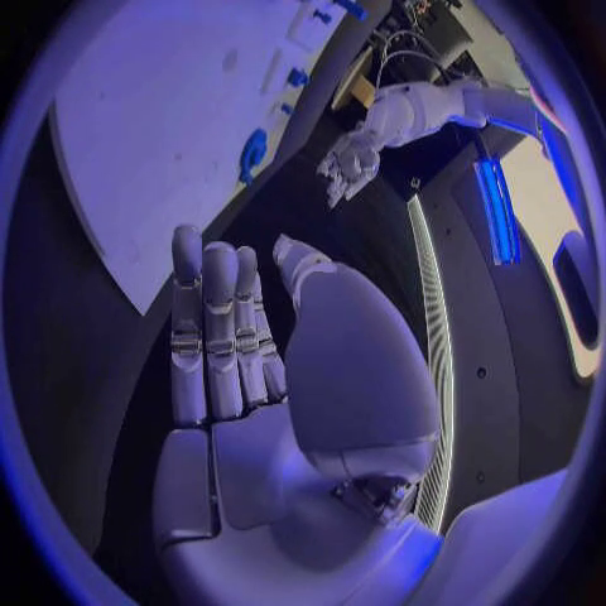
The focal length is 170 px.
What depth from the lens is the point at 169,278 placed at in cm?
20.5
